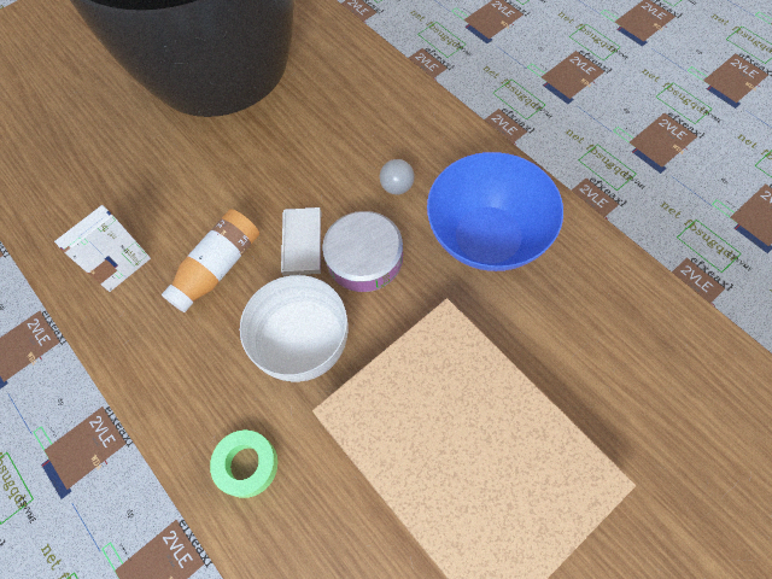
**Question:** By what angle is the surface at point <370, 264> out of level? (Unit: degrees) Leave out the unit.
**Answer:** 0

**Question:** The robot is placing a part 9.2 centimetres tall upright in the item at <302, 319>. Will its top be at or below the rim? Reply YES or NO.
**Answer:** NO.

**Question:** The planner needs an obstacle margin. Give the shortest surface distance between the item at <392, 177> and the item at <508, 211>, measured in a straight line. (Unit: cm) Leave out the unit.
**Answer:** 4.5

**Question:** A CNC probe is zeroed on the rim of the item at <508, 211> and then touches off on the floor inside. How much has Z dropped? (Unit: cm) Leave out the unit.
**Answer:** 5.6

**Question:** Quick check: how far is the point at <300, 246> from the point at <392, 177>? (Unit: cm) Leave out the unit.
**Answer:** 12.8

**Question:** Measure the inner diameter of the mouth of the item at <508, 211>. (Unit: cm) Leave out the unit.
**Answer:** 13.4

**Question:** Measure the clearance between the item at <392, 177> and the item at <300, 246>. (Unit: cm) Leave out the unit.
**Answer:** 7.4

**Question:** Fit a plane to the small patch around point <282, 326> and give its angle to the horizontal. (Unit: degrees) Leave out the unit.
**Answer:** 0

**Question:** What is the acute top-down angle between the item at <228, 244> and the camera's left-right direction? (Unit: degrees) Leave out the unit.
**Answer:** 56

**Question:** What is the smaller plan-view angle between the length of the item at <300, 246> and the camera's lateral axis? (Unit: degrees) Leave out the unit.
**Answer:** 88

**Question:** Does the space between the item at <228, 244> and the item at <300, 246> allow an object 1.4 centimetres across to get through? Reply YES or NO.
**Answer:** YES.

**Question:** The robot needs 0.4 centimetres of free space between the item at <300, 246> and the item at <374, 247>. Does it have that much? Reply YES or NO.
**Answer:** YES.

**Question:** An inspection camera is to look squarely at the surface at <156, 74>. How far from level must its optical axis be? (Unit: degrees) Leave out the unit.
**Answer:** 9

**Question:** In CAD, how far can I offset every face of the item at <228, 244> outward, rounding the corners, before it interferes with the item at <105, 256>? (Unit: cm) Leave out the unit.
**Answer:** 5.2

